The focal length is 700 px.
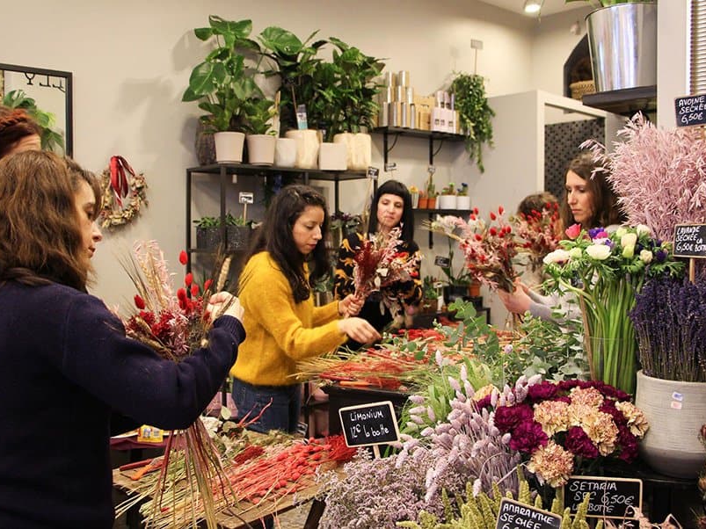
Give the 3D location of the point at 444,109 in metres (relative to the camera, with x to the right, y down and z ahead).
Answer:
(0.77, -1.30, 5.87)

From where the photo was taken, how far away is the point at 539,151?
230 inches

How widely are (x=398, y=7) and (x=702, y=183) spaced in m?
4.96

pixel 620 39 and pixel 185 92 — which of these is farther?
pixel 185 92

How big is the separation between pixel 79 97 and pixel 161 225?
0.90 metres

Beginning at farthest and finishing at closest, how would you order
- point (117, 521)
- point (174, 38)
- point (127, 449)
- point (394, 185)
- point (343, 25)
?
point (343, 25) > point (174, 38) > point (394, 185) > point (117, 521) > point (127, 449)

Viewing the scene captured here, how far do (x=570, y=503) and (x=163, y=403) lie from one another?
775mm

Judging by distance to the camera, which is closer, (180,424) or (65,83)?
(180,424)

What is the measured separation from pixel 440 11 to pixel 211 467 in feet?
17.7

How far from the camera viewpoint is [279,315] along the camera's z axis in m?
2.61

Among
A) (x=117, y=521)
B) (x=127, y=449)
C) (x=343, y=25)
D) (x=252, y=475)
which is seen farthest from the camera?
(x=343, y=25)

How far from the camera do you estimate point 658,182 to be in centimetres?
142

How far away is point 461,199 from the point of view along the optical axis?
19.8 ft

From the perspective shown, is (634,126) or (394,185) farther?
(394,185)

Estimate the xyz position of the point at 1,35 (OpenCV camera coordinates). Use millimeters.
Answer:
(-1891, -1232, 3763)

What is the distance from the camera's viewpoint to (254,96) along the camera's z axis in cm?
463

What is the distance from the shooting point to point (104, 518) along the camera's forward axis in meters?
1.43

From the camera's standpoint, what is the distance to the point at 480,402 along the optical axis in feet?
4.62

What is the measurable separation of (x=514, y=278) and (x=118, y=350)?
5.27 feet

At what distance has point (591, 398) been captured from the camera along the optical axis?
1.34 metres

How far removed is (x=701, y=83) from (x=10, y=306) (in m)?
1.65

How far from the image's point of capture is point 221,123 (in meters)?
4.27

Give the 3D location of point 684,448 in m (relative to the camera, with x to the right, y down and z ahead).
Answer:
(0.61, 0.34, 1.29)
